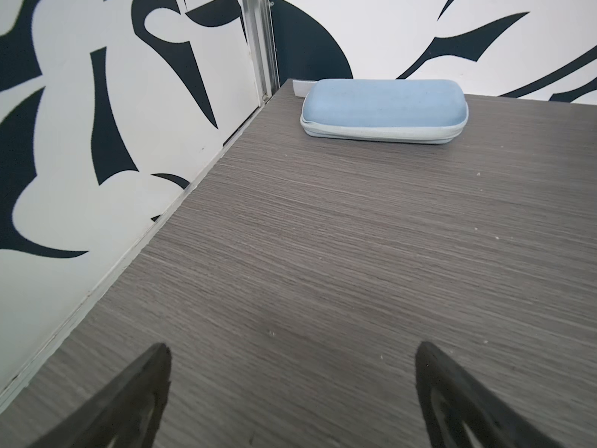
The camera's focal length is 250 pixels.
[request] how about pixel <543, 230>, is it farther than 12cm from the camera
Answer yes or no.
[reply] yes
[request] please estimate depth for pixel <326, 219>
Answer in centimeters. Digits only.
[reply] 23
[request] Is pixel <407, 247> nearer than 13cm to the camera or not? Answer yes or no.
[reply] no
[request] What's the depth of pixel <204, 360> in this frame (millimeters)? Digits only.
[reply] 163
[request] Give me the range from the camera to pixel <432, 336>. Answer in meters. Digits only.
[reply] 0.17
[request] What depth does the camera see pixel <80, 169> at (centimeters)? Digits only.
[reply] 21
